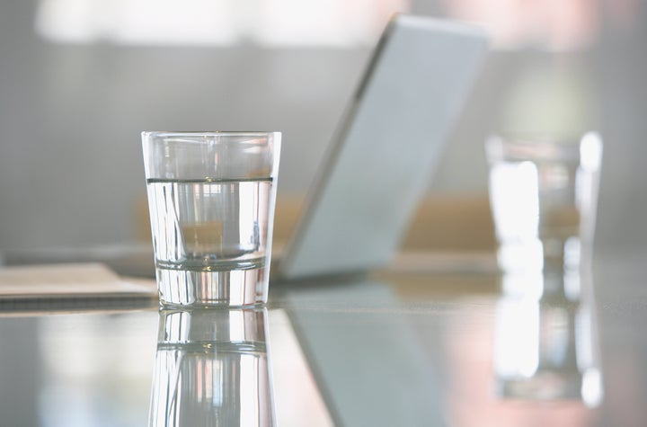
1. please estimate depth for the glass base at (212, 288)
It's about 80.7 cm away.
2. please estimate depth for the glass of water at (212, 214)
It's about 79.8 cm away.
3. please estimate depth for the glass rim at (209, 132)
It's about 81.1 cm away.
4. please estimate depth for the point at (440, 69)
It's about 114.9 cm away.
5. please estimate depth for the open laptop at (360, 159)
It's about 109.2 cm away.
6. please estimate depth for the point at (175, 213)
It's about 80.3 cm away.
